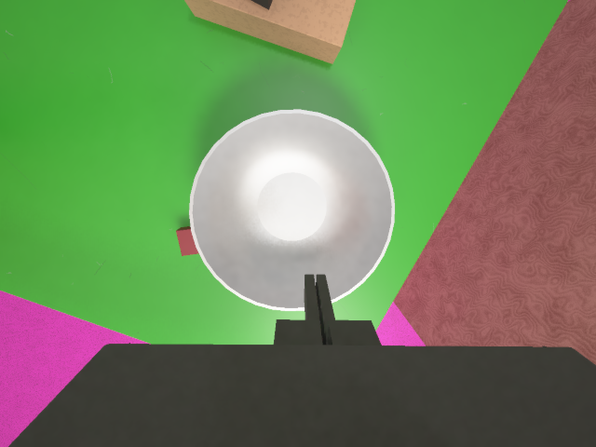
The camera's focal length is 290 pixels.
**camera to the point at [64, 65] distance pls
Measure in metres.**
Depth: 0.289 metres.

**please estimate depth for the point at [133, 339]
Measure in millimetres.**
Approximately 1098 millimetres.

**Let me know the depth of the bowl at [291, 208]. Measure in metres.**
I'd say 0.328 metres.

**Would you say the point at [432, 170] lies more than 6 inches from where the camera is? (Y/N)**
Y

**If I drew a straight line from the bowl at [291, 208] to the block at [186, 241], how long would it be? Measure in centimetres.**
Best guess: 12.0 centimetres.

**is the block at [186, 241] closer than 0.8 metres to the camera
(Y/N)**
Y

